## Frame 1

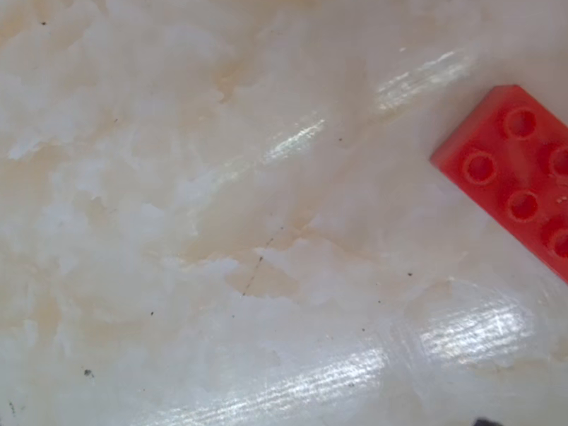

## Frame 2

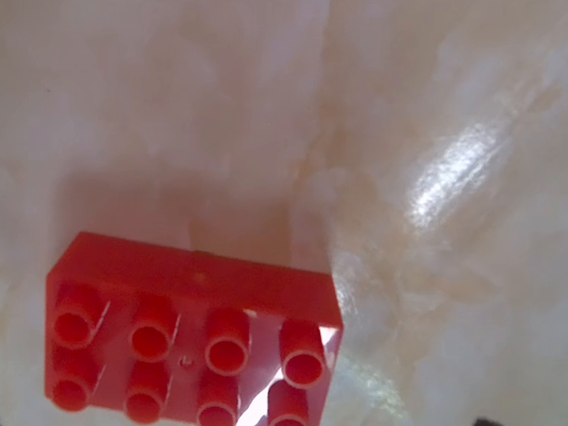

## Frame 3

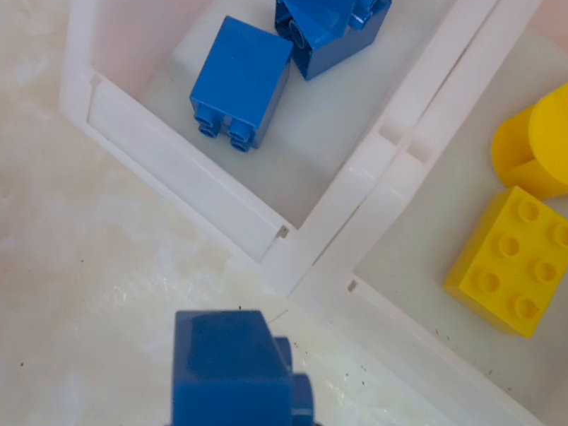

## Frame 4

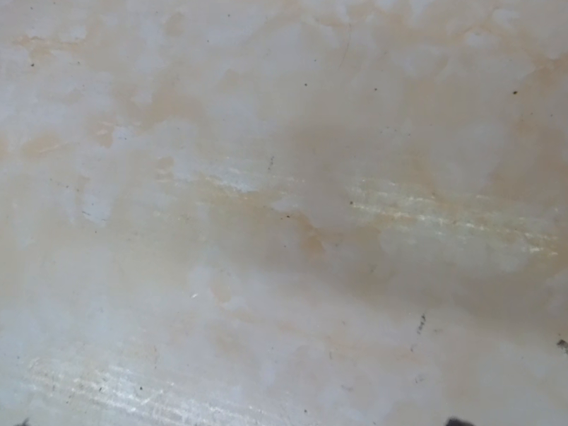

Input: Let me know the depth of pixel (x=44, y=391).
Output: 18.9cm
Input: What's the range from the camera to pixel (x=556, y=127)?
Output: 17.0cm
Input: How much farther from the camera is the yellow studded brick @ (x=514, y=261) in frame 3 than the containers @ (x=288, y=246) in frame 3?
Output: 2.8cm
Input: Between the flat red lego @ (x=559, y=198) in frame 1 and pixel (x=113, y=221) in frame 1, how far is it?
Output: 15.7cm
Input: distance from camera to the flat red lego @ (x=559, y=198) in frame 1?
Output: 15.1cm
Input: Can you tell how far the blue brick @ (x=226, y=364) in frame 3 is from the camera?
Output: 8.2cm
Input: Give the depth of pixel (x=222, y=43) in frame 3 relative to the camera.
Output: 19.5cm
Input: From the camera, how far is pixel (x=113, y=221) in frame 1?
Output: 19.0cm
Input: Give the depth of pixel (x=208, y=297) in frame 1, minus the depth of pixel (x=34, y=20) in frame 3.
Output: -3.6cm
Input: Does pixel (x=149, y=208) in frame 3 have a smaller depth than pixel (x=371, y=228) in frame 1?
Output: no
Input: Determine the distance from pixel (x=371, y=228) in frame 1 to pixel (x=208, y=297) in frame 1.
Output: 6.9cm
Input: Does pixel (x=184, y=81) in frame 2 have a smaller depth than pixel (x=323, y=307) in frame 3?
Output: yes
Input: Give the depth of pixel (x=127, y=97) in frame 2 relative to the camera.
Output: 10.1cm
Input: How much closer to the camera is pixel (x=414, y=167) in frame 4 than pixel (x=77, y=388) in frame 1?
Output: 3.4cm
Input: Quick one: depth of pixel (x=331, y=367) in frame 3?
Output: 21.5cm
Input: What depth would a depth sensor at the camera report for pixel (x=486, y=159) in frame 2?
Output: 11.1cm
